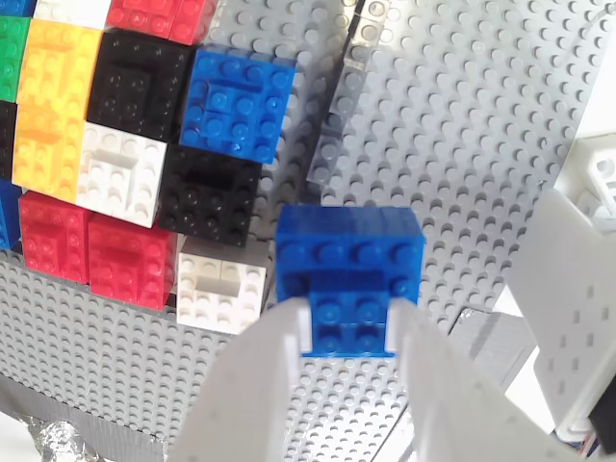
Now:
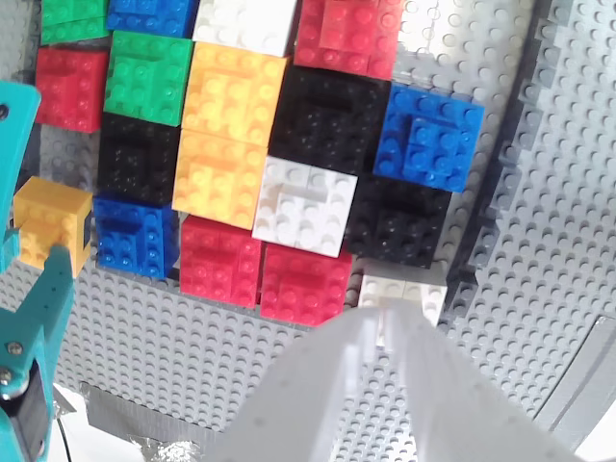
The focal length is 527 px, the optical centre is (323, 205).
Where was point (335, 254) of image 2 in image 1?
[147, 225]
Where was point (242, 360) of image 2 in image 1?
[79, 334]
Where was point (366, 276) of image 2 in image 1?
[181, 254]
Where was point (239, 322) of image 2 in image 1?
[71, 295]
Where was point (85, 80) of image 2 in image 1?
out of view
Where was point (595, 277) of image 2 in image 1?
[454, 264]
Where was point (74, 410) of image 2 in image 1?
out of view
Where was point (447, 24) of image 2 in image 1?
out of view
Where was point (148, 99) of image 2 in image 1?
out of view
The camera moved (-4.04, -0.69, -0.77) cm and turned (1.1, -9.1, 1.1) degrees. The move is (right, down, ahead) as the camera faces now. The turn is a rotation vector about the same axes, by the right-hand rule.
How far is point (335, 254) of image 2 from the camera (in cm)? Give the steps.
Same point in image 1: (147, 225)
Lens distortion: too large to triangulate
Estimated depth ≈ 20.1 cm
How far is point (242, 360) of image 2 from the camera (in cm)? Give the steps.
Same point in image 1: (79, 334)
Lens distortion: too large to triangulate
Estimated depth ≈ 25.0 cm
